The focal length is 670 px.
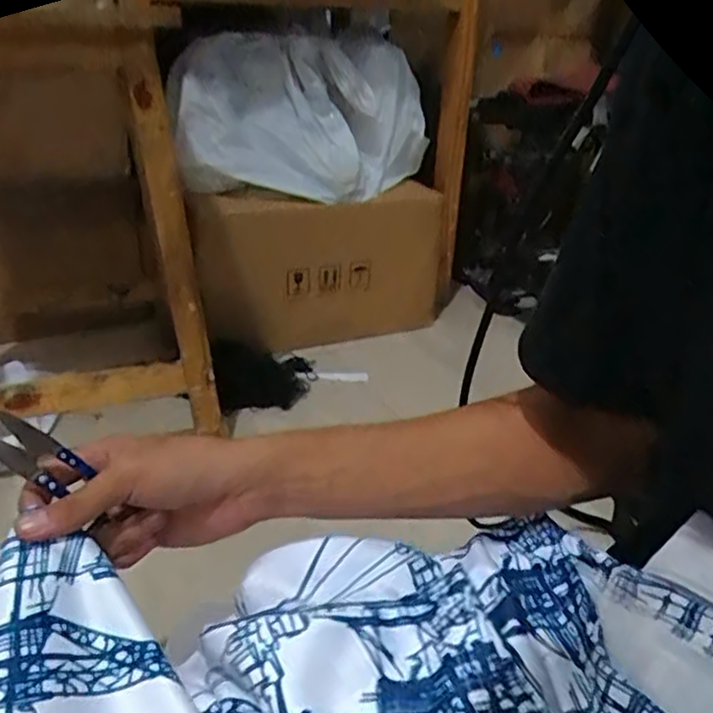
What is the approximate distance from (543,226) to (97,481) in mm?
1051

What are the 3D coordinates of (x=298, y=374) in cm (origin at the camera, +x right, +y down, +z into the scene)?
(-8.8, 2.8, 102.7)

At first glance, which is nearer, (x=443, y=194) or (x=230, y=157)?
(x=230, y=157)

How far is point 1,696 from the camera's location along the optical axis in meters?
0.306

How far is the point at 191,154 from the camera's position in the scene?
968 mm

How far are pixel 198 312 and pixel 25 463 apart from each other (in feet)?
1.308

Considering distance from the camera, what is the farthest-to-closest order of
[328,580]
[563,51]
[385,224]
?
[563,51]
[385,224]
[328,580]

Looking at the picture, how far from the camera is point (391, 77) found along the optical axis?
1.075 m

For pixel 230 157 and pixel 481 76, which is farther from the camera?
pixel 481 76

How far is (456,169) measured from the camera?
3.795 ft

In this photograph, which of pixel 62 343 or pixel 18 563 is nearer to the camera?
pixel 18 563

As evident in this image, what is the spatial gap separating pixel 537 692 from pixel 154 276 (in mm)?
869

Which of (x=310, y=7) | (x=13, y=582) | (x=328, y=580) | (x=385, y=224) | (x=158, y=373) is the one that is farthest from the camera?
(x=385, y=224)

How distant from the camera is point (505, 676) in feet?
1.080

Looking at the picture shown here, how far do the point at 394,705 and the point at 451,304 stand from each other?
1080 millimetres

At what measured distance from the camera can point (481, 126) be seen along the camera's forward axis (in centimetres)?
123.8

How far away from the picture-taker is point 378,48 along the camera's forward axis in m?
1.056

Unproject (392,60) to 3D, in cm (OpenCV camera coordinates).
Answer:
(5.7, -47.3, 107.5)

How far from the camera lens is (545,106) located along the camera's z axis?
4.523ft

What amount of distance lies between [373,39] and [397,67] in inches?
2.28

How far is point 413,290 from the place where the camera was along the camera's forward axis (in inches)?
47.04

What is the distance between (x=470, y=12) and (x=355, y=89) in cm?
23.9

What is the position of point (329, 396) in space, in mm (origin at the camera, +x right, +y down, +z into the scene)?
(-48, 71, 1188)
